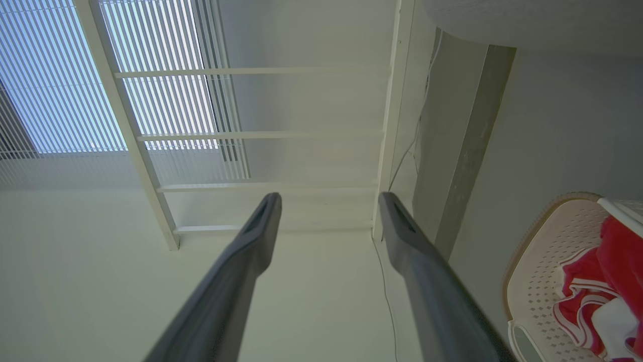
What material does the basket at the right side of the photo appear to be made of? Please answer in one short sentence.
The basket appears to be made of plastic.

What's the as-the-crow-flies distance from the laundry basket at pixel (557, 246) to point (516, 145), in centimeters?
27.9 cm

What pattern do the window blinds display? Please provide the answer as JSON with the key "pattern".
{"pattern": "parallel stripes formed by narrow slats"}

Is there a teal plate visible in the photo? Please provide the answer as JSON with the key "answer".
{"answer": "no"}

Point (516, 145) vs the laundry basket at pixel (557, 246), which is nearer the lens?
the laundry basket at pixel (557, 246)

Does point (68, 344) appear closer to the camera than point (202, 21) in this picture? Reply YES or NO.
NO

